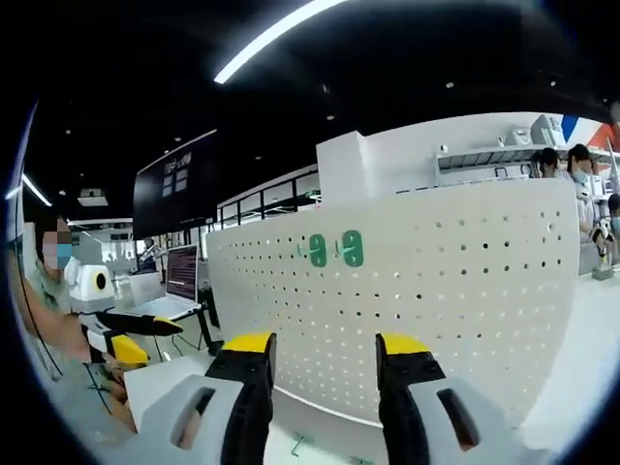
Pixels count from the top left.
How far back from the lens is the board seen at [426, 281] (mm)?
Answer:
Roughly 200 mm from the viewpoint.
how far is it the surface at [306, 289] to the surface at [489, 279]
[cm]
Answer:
Around 24.2 cm.
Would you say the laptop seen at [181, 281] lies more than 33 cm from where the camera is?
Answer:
yes
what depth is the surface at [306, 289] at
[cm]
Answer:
About 29.4 cm from the camera.
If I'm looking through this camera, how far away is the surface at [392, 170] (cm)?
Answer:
The surface at [392, 170] sits about 259.2 cm away.
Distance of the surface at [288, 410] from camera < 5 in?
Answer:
no
